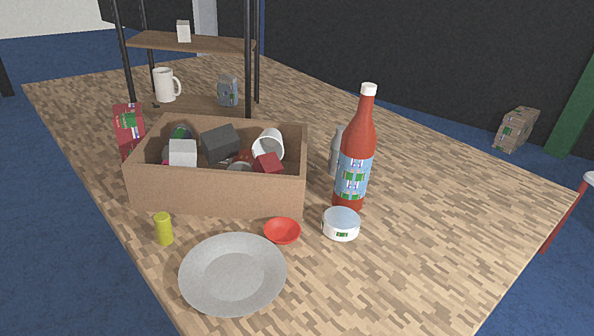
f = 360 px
What's the camera depth reading for the can seen at 340,223?

Maybe 75.3 centimetres.

Depth check: which is nearer the camera, the block seen at 267,164 or the point at 335,135?

The block seen at 267,164.

Q: distance between the block seen at 267,164 and the can seen at 340,223?

Estimated: 19.9 centimetres.

Could you estimate how far the cup seen at 269,143 is from the camera?

The camera is 90.8 centimetres from the cup seen at 269,143.

Who's farther from the camera here, the point at 555,232 or the point at 136,185?

The point at 555,232 is further away.

So how far away from us is the point at 247,234 in this picture?

It's 72.8 centimetres away.

